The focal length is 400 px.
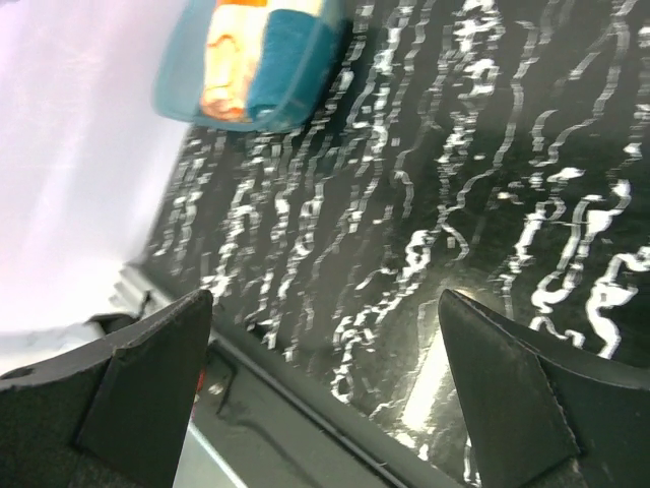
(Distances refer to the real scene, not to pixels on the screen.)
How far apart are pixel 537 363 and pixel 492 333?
22 millimetres

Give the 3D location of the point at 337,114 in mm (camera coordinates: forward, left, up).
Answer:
(524, -11, 176)

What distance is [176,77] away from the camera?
723mm

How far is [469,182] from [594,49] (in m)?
0.154

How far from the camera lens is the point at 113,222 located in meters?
0.752

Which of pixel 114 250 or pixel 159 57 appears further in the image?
pixel 114 250

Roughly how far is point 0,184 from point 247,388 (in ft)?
1.657

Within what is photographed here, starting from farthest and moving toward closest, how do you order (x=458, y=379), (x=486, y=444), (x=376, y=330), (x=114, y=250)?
1. (x=114, y=250)
2. (x=376, y=330)
3. (x=458, y=379)
4. (x=486, y=444)

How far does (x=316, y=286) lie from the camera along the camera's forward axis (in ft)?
1.596

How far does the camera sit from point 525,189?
36.2cm

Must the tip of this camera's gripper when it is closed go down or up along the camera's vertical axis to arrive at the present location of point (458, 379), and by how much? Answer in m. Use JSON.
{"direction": "down", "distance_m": 0.024}

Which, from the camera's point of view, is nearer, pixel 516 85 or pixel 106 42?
pixel 516 85

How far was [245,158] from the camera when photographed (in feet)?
2.049

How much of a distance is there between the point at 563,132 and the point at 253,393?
1.476ft

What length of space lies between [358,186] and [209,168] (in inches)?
12.52

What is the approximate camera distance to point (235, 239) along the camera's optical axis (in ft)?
1.963

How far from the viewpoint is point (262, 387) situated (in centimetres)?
50.3

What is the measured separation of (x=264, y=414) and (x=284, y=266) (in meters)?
0.185

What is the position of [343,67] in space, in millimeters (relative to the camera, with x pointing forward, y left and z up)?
(535, -20, 244)

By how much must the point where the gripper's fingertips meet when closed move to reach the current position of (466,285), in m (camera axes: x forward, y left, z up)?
(0.227, -0.132, -0.015)

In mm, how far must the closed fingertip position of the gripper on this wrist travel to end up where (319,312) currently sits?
332

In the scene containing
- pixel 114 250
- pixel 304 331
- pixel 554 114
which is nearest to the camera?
pixel 554 114

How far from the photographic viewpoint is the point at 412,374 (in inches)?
15.38

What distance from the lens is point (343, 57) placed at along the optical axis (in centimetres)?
53.9

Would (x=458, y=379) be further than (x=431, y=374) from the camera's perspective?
No

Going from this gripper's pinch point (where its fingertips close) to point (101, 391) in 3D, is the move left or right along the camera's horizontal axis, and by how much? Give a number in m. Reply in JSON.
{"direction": "left", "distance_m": 0.043}

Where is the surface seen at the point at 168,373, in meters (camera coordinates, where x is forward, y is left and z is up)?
(0.109, 0.044, -0.035)
